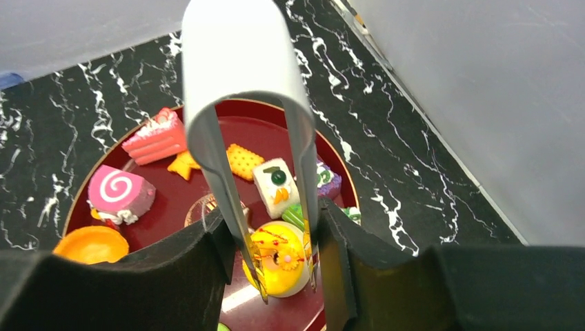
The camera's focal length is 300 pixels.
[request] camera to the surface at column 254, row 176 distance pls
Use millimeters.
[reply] Approx. 307 mm.
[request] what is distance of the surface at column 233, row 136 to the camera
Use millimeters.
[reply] Approx. 373 mm.
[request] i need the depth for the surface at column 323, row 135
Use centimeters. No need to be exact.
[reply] Approx. 38 cm.
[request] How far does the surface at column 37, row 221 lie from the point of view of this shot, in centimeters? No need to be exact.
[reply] Approx. 33 cm.
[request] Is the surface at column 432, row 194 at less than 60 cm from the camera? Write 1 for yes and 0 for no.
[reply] 1
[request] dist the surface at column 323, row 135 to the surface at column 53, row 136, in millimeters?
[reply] Approx. 350 mm.
